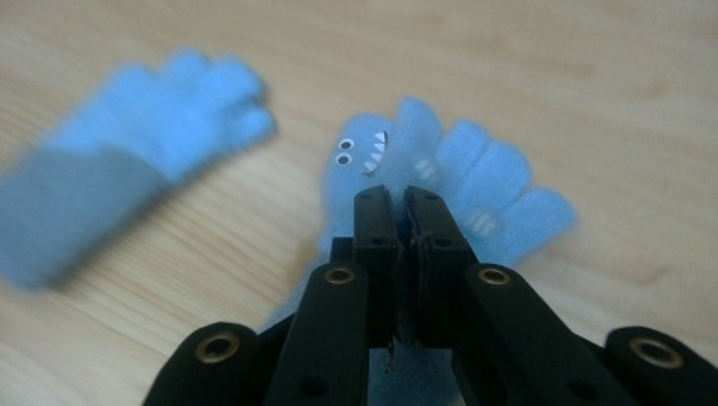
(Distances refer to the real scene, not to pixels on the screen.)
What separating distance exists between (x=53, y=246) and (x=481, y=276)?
0.147 meters

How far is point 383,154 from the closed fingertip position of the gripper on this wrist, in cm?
5.5

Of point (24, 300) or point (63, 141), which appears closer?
point (24, 300)

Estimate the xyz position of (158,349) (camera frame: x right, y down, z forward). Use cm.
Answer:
(-7.1, 5.2, 13.0)

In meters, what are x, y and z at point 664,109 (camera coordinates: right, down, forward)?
(0.151, -0.046, 0.180)

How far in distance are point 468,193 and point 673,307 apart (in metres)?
0.088

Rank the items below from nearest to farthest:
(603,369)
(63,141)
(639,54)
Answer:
(603,369) < (63,141) < (639,54)

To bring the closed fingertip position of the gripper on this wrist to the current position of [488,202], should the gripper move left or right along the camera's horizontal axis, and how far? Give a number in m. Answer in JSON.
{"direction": "right", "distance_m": 0.037}

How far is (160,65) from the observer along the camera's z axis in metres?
0.196

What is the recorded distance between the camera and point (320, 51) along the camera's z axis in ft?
0.657

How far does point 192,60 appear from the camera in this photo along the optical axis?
0.189 m

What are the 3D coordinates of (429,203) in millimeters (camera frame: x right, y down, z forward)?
(19, 0, 97)

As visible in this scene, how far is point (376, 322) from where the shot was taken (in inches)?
3.10

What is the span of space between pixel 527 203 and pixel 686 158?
0.098 meters

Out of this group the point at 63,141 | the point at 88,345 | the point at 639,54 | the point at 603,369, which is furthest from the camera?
the point at 639,54

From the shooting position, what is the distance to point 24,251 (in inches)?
5.04

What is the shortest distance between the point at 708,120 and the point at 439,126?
0.131 meters

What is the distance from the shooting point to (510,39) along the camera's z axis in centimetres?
20.4

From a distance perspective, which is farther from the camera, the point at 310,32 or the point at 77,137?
the point at 310,32

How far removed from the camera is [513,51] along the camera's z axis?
19.9cm

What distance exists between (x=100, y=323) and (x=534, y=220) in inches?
6.34

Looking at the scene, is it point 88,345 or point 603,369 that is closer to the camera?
point 603,369

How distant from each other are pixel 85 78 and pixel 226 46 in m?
0.074

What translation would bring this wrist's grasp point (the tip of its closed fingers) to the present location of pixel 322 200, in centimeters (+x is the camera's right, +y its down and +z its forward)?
(-2.4, -0.7, 4.4)

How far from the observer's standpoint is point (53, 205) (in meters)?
0.137

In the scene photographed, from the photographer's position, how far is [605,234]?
0.149m

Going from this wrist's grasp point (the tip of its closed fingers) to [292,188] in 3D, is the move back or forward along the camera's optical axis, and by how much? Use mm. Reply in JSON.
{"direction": "forward", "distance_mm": 48}
